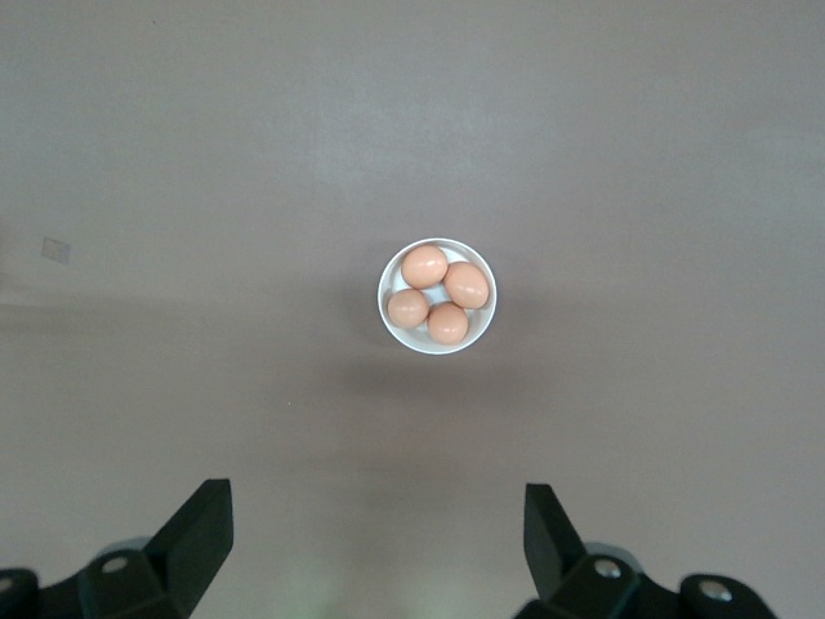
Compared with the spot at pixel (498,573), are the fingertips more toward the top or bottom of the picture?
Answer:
The fingertips are nearer the top of the picture than the spot at pixel (498,573).
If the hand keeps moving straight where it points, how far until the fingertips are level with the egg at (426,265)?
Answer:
Something like 34.2 cm.
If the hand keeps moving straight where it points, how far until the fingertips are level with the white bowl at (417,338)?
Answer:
Something like 35.6 cm.
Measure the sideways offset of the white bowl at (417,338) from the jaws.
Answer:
Something like 1.5 cm right.
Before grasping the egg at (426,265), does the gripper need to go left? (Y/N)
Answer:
N
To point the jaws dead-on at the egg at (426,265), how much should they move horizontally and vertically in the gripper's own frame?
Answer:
Move the gripper 2.4 cm right and 6.7 cm up.
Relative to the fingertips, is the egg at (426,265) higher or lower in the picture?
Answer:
In the picture, the egg at (426,265) appears higher than the fingertips.
